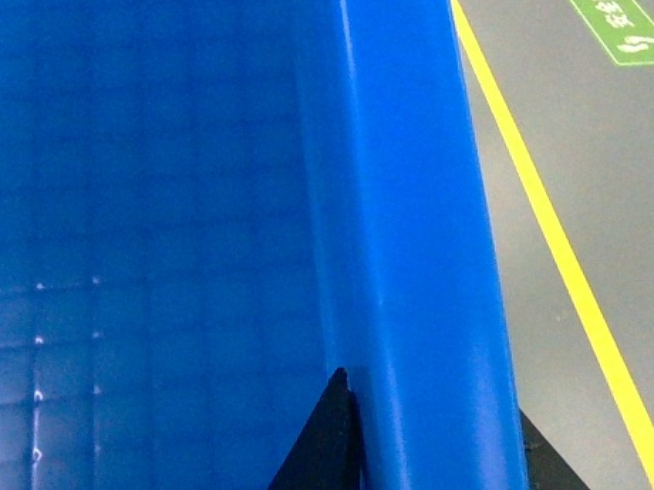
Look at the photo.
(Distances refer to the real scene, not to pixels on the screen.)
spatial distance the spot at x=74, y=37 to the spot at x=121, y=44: 0.019 m
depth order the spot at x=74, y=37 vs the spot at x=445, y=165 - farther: the spot at x=74, y=37
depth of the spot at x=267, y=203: 0.234 m
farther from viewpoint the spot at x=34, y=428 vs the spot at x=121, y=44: the spot at x=121, y=44
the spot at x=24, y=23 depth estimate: 0.249 m
